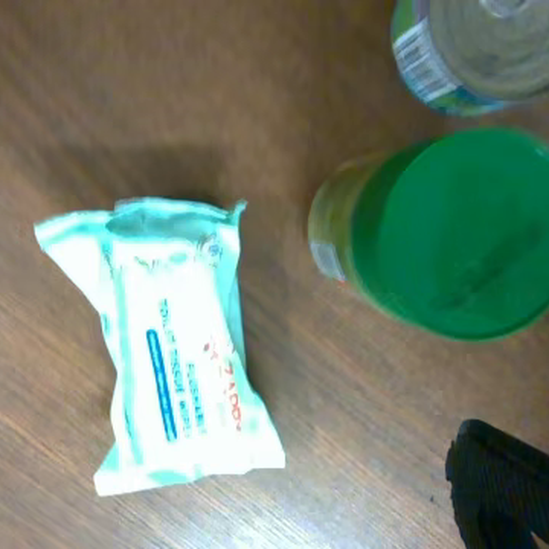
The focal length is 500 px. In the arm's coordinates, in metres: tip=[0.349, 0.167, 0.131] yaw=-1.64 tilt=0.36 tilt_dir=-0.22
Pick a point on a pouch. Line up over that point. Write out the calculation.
Pouch: pixel (176, 343)
Spot straight below the gripper: (193, 332)
Offset right in the picture ≈ -0.008 m
Offset up in the picture ≈ -0.005 m
Picture right, in the arm's axes = (cos(yaw), sin(yaw)) = (cos(-1.64), sin(-1.64)) = (-0.069, -0.998)
Picture up, in the arm's axes = (-sin(yaw), cos(yaw)) = (0.998, -0.069)
Move = offset right × picture right + offset up × picture up = -0.008 × (-0.069, -0.998) + (-0.005) × (0.998, -0.069) = (-0.004, 0.008) m
Goal = tip + move = (0.349, 0.167) + (-0.004, 0.008) = (0.345, 0.175) m
Length of the move = √((-0.004)² + 0.008²) = 0.009 m
Lined up before the move (within 0.02 m)? 0.009 < 0.02, so yes
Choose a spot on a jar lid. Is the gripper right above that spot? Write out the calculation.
Jar lid: pixel (470, 229)
Spot straight below the gripper: (193, 332)
Offset right in the picture ≈ 0.083 m
Offset up in the picture ≈ 0.043 m
Picture right, in the arm's axes = (cos(yaw), sin(yaw)) = (cos(-1.64), sin(-1.64)) = (-0.069, -0.998)
Picture up, in the arm's axes = (-sin(yaw), cos(yaw)) = (0.998, -0.069)
Move = offset right × picture right + offset up × picture up = 0.083 × (-0.069, -0.998) + 0.043 × (0.998, -0.069) = (0.037, -0.086) m
Goal = tip + move = (0.349, 0.167) + (0.037, -0.086) = (0.386, 0.081) m
Length of the move = √(0.037² + (-0.086)²) = 0.094 m
Lined up (within 0.02 m)? 0.094 ≥ 0.02, so no
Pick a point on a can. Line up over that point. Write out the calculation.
Can: pixel (493, 46)
Spot straight below the gripper: (193, 332)
Offset right in the picture ≈ 0.118 m
Offset up in the picture ≈ 0.115 m
Picture right, in the arm's axes = (cos(yaw), sin(yaw)) = (cos(-1.64), sin(-1.64)) = (-0.069, -0.998)
Picture up, in the arm's axes = (-sin(yaw), cos(yaw)) = (0.998, -0.069)
Move = offset right × picture right + offset up × picture up = 0.118 × (-0.069, -0.998) + 0.115 × (0.998, -0.069) = (0.107, -0.126) m
Goal = tip + move = (0.349, 0.167) + (0.107, -0.126) = (0.456, 0.041) m
Length of the move = √(0.107² + (-0.126)²) = 0.165 m
Lined up before the move (within 0.02 m)? 0.165 ≥ 0.02, so no
